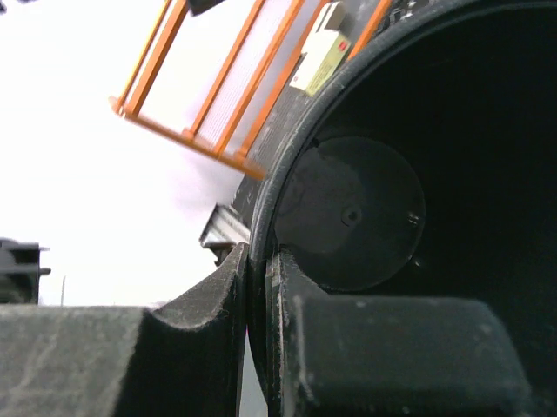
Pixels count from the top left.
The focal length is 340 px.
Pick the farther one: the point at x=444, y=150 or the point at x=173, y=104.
The point at x=173, y=104

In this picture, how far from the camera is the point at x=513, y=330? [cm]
19.3 centimeters

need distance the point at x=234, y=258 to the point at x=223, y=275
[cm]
1.9 centimeters

